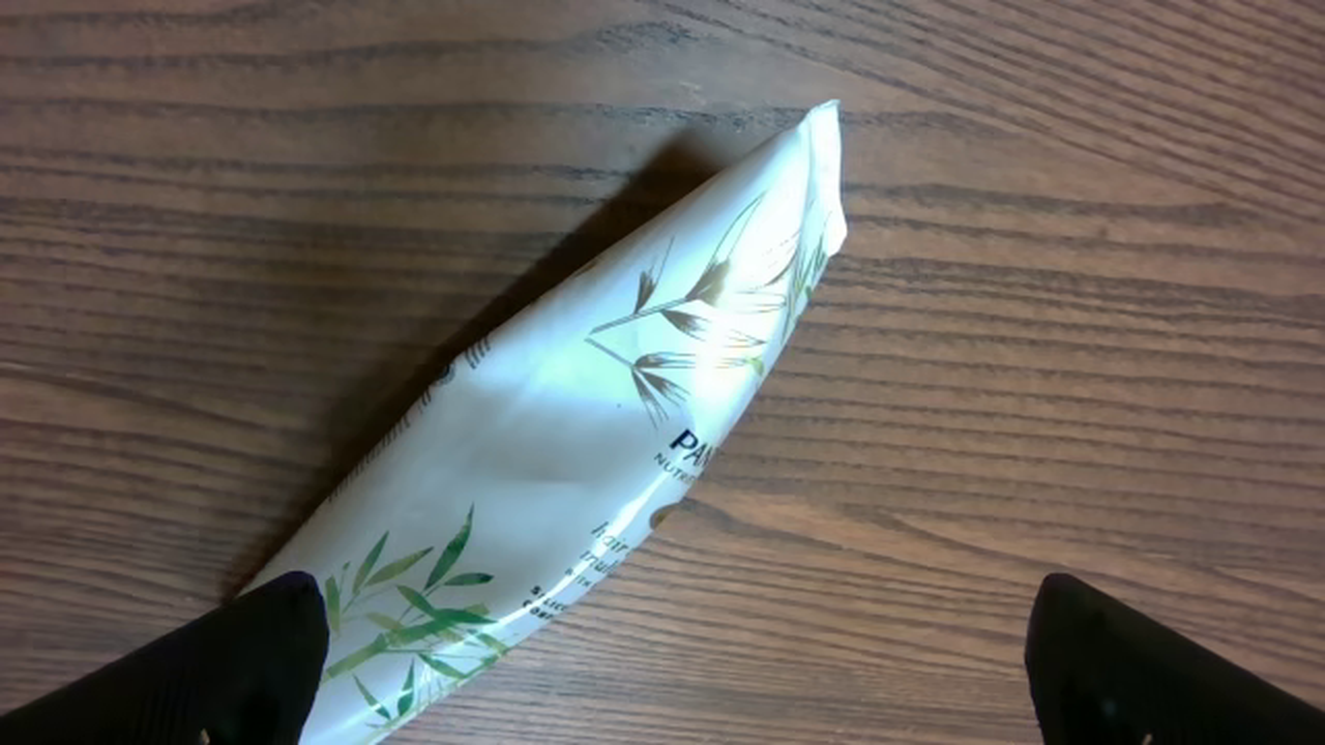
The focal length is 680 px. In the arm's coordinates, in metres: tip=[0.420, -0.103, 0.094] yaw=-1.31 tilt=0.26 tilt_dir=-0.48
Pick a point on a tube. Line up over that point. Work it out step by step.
Tube: pixel (545, 454)
Going straight down, the gripper lands at: (619, 471)
Gap right in the picture ≈ -0.015 m
Gap up in the picture ≈ 0.002 m
Picture right, in the arm's axes = (cos(yaw), sin(yaw)) = (cos(-1.31), sin(-1.31)) = (0.258, -0.966)
Picture up, in the arm's axes = (-sin(yaw), cos(yaw)) = (0.966, 0.258)
Move = gap right × picture right + gap up × picture up = -0.015 × (0.258, -0.966) + 0.002 × (0.966, 0.258) = (-0.002, 0.015) m
New position = tip + move = (0.420, -0.103) + (-0.002, 0.015) = (0.418, -0.088) m
Distance to move = √((-0.002)² + 0.015²) = 0.015 m
Lined up before moving (within 0.02 m)? 0.015 < 0.02, so yes
